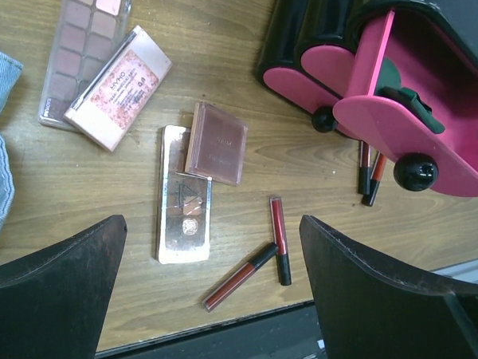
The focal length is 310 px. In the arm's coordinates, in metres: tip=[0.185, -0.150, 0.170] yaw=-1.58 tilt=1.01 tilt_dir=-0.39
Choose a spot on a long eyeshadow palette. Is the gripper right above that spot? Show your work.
Long eyeshadow palette: at (92, 21)
Spot straight below the gripper: (131, 210)
Error right in the picture ≈ -0.036 m
Error up in the picture ≈ 0.162 m
Picture right, in the arm's axes = (cos(yaw), sin(yaw)) = (cos(-1.58), sin(-1.58)) = (-0.009, -1.000)
Picture up, in the arm's axes = (-sin(yaw), cos(yaw)) = (1.000, -0.009)
Move = error right × picture right + error up × picture up = -0.036 × (-0.009, -1.000) + 0.162 × (1.000, -0.009) = (0.162, 0.035) m
Target = tip + move = (0.185, -0.150) + (0.162, 0.035) = (0.347, -0.115) m
Length of the move = √(0.162² + 0.035²) = 0.166 m
Lined up (within 0.02 m)? 0.166 ≥ 0.02, so no
